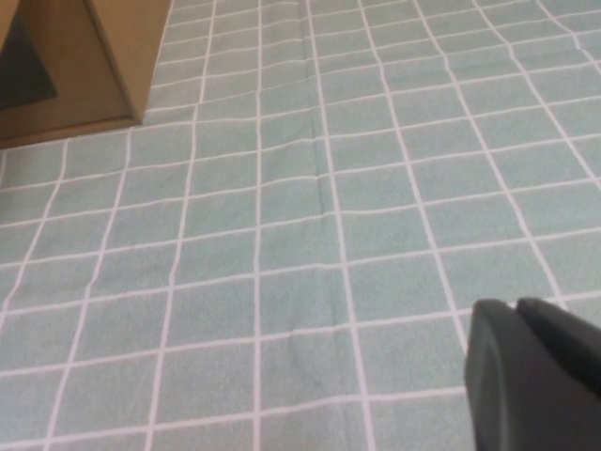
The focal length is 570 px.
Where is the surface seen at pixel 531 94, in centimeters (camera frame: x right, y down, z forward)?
(15.9, -9.2, 38.2)

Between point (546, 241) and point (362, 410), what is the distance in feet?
0.432

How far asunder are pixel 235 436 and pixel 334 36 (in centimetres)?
36.2

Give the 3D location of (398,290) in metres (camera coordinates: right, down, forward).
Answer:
(0.053, 0.029, 0.283)

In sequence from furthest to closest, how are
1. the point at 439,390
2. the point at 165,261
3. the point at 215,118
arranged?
1. the point at 215,118
2. the point at 165,261
3. the point at 439,390

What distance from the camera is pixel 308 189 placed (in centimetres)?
35.1

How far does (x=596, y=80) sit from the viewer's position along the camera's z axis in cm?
38.1

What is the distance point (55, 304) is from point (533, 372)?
0.287m

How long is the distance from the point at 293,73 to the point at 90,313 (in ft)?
0.829

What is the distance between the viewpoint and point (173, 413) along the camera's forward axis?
25.5 centimetres

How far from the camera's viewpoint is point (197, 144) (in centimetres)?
40.8

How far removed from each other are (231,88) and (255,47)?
0.067 meters

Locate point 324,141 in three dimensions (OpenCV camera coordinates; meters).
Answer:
(0.021, -0.061, 0.384)

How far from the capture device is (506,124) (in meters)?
0.364

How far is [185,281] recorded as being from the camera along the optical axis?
0.312 meters

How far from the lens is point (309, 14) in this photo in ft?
1.739

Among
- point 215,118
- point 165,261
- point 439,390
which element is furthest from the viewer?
point 215,118

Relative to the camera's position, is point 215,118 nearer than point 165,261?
No

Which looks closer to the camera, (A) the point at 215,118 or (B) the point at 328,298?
(B) the point at 328,298

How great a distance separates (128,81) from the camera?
0.420 m

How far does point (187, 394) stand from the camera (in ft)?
0.857

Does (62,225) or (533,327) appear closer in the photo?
(533,327)

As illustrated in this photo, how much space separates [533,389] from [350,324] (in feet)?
0.642
